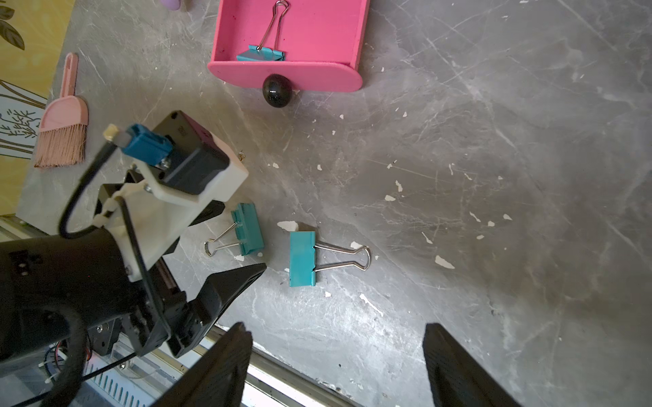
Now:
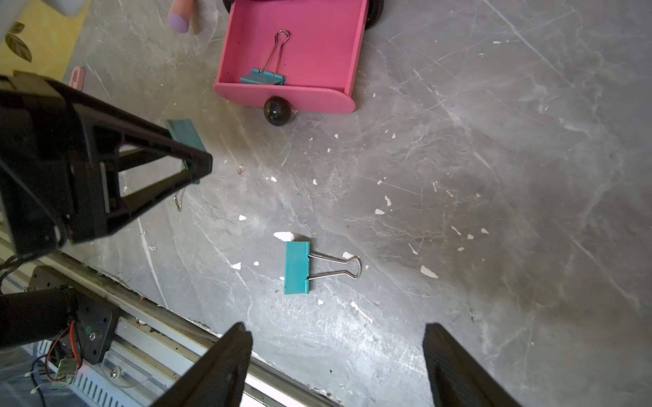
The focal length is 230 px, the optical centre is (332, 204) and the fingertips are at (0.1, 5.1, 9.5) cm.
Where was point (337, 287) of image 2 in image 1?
[345, 279]
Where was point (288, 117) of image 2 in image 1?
[290, 98]
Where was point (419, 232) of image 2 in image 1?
[434, 219]
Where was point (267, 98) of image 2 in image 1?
[266, 76]
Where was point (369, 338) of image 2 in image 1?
[380, 332]
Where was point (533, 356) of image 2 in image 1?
[561, 353]
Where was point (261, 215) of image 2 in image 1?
[264, 204]
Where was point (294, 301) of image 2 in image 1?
[300, 293]
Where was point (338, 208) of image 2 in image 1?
[345, 194]
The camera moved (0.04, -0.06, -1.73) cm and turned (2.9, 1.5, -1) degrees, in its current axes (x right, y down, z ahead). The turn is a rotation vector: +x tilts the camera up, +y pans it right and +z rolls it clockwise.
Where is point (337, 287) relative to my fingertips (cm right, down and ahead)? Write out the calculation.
Same point in image 1: (345, 279)
Lens distortion: small
With the camera's turn undone = (345, 279) rotated by (-2.9, -1.5, 1) degrees = (338, 292)
Parallax in y = 292 - 287 = 5 px, too small to triangulate
Depth ≈ 24.1 cm
Right of the camera ≈ 0.6 cm
Down from the camera ≈ 8.1 cm
Offset = (right, down, depth) - fingertips = (0.6, 8.1, 24.1) - (0.1, 5.1, 9.5) = (0.5, 3.0, 14.6) cm
Between the fingers? no
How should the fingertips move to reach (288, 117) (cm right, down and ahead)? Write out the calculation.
Same point in image 1: (290, 98)
Lens distortion: small
With the camera's turn undone = (290, 98) rotated by (-2.9, -1.5, 1) degrees = (286, 111)
Parallax in y = 111 - 117 = -6 px, too small to triangulate
Depth ≈ 26.7 cm
Right of the camera ≈ -5.1 cm
Down from the camera ≈ -9.4 cm
Offset = (right, down, depth) - fingertips = (-5.1, -9.4, 26.7) - (0.1, 5.1, 9.5) = (-5.2, -14.5, 17.2) cm
Between the fingers? no
